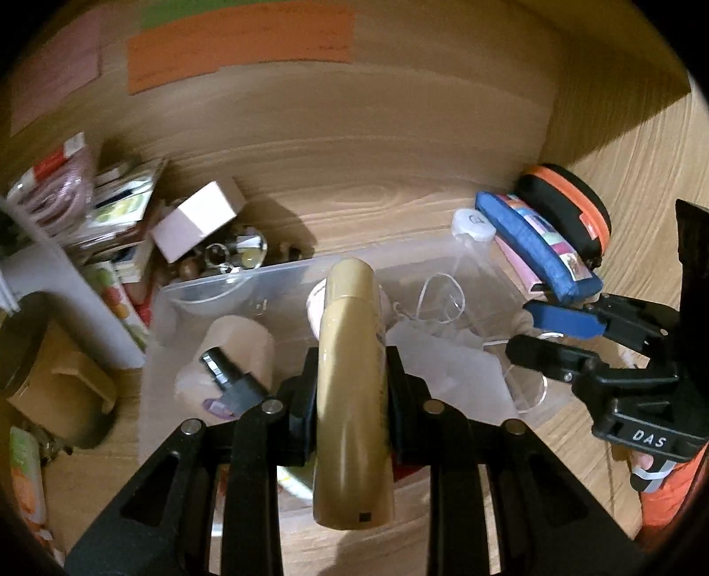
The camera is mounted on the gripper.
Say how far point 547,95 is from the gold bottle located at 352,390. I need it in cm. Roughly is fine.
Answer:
46 centimeters
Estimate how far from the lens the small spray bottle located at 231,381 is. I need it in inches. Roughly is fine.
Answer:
4 inches
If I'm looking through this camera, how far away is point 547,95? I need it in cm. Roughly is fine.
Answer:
25 centimeters
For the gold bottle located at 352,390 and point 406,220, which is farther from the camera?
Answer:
point 406,220
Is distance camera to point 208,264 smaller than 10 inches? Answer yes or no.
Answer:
yes
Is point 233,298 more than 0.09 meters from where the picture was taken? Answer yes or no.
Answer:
yes
